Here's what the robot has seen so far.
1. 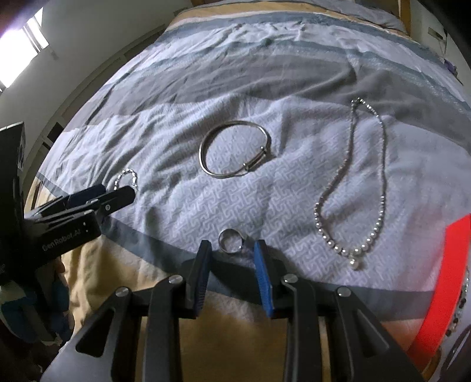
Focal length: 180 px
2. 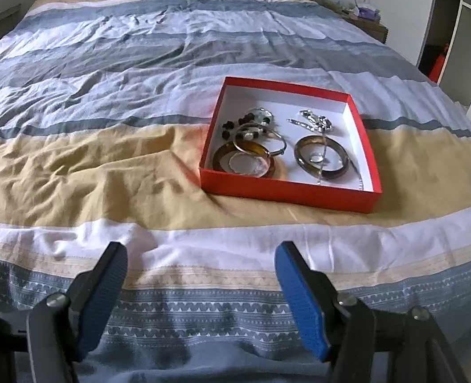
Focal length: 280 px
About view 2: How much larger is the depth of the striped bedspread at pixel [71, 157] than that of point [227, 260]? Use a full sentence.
With point [227, 260] set to zero depth, the striped bedspread at pixel [71, 157] sits at 64 millimeters.
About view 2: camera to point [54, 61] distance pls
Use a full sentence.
Point [54, 61] has a depth from the camera of 526 millimeters.
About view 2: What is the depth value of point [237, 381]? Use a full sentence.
The distance from the camera to point [237, 381] is 167 millimeters.
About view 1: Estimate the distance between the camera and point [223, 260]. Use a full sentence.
Along the camera's viewing axis, point [223, 260] is 122 millimeters out.
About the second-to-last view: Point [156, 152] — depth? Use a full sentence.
The range from the camera to point [156, 152] is 189 millimeters.
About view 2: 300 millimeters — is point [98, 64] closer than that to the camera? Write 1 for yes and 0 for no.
0
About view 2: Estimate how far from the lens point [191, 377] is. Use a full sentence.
By my estimate, point [191, 377] is 168 millimeters from the camera.
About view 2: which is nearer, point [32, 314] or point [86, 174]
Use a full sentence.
The nearer to the camera, of point [32, 314] and point [86, 174], is point [32, 314].
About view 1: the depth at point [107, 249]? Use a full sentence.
From where the picture was taken, point [107, 249] is about 155 millimeters away.
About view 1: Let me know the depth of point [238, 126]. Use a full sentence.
In camera coordinates, point [238, 126] has a depth of 175 millimeters.
